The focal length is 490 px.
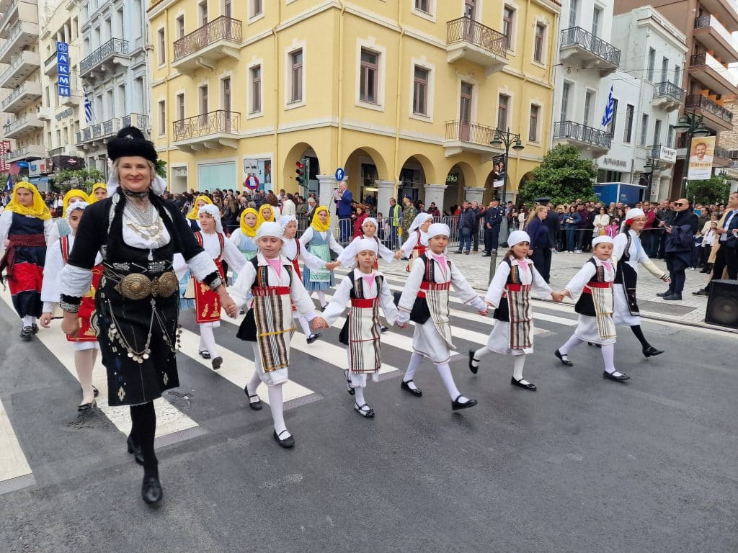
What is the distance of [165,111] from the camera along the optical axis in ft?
88.3

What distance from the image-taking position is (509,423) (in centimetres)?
435

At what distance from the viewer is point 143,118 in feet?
93.7

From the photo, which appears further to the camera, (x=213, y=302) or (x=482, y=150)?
(x=482, y=150)

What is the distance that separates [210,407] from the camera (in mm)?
4578

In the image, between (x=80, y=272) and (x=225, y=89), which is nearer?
(x=80, y=272)

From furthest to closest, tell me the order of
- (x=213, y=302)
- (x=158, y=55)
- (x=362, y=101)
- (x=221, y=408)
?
1. (x=158, y=55)
2. (x=362, y=101)
3. (x=213, y=302)
4. (x=221, y=408)

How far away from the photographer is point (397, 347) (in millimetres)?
6629

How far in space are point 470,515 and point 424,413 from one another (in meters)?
1.55

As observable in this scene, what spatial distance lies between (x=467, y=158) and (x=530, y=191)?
12.2ft

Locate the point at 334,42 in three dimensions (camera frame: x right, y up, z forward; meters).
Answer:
(-1.23, 8.24, 17.34)

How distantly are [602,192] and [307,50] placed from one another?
17.2 metres

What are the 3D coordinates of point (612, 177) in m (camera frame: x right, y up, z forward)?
(15.25, 6.21, 30.97)

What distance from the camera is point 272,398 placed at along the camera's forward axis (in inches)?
154

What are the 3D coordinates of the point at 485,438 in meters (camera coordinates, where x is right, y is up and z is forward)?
(0.95, -1.33, 4.04)

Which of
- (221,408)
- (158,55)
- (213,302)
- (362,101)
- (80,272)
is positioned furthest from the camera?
(158,55)

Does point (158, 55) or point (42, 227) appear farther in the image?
point (158, 55)

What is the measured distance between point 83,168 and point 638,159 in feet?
119

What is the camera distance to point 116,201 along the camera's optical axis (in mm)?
2934

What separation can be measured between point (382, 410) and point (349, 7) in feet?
55.0

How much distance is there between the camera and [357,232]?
12.8 metres

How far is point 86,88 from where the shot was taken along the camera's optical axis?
35344 mm

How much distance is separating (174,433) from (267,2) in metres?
20.0
